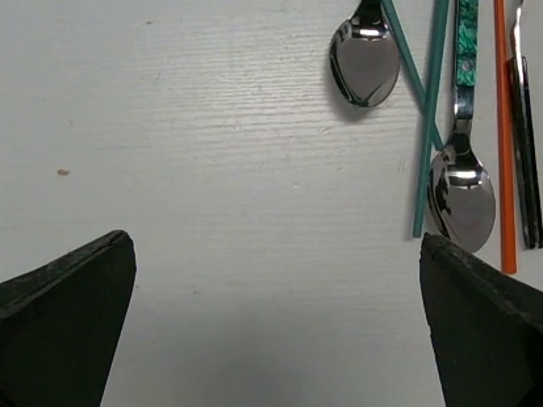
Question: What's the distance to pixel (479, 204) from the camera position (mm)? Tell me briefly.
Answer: That's 284 millimetres.

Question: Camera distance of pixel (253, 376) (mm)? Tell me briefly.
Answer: The camera is 308 millimetres from pixel (253, 376).

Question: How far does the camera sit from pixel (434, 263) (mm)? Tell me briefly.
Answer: That's 132 millimetres.

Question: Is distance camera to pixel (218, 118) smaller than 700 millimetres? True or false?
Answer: True

